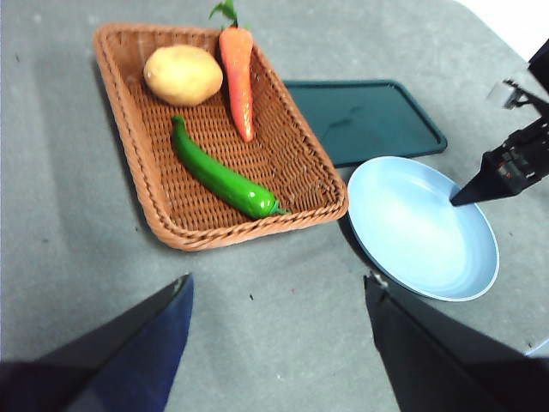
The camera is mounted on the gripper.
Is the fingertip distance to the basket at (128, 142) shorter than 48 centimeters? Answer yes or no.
Yes.
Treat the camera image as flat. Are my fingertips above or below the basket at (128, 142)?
Below.
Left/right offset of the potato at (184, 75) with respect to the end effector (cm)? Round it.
left: 10
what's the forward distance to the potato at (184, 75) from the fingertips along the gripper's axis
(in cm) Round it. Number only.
32
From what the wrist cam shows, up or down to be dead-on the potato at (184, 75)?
up
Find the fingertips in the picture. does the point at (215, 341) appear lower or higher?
Lower.
